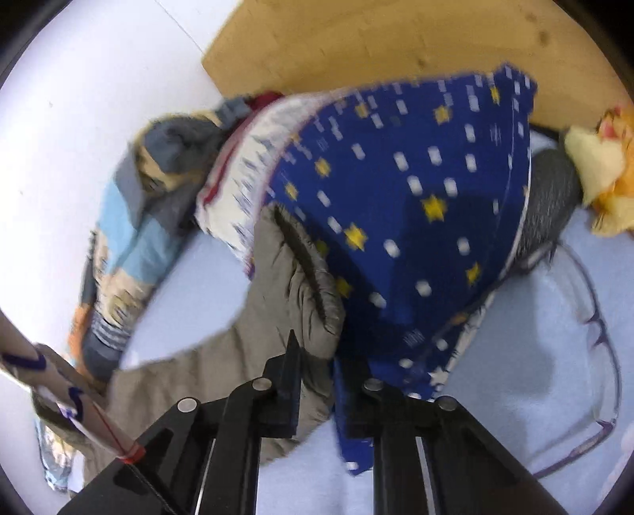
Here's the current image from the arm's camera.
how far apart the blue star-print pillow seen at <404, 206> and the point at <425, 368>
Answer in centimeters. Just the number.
10.3
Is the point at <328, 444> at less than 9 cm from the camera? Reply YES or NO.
NO
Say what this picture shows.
It shows a black gripper above a pile of assorted fabric items, with a pair of glasses and a wooden board nearby.
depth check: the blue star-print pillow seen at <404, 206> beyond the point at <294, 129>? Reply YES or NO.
NO
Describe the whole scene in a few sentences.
A black two-fingered gripper reaches toward a jumble of cloth items on a pale blue surface, including navy fabric with yellow stars and white dashes, a grey-brown quilted piece and a multicolored patterned cloth. A pair of glasses lies on the right near a dark rounded object and something yellow and orange. A light wooden board is at the top, and a pale striped stick-like item pokes in from the left.
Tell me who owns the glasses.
The photo can't show that.
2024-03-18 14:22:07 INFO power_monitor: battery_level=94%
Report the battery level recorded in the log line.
The battery level recorded is 94%.
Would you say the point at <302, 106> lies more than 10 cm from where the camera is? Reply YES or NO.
YES
